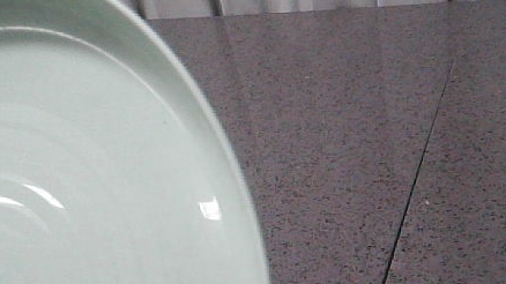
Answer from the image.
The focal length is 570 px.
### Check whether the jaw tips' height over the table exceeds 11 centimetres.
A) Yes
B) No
A

